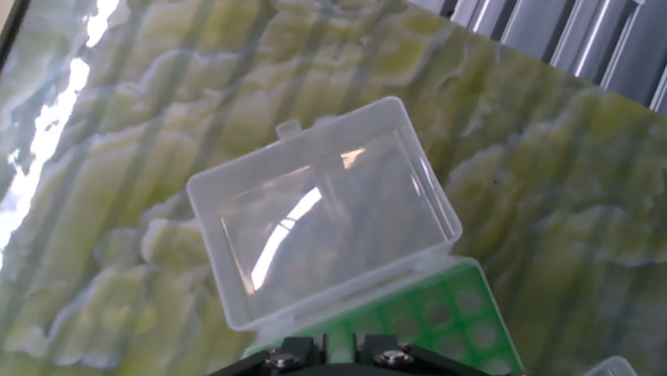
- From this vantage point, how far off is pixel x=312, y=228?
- 0.406 meters.
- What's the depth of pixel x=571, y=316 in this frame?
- 0.406 meters.
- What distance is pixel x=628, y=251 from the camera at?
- 0.406 meters.
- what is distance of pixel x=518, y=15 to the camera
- 0.411 meters.
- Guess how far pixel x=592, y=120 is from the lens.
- 0.407 meters.
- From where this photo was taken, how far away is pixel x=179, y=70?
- 0.411 meters.
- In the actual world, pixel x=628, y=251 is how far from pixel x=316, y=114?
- 0.241 meters.
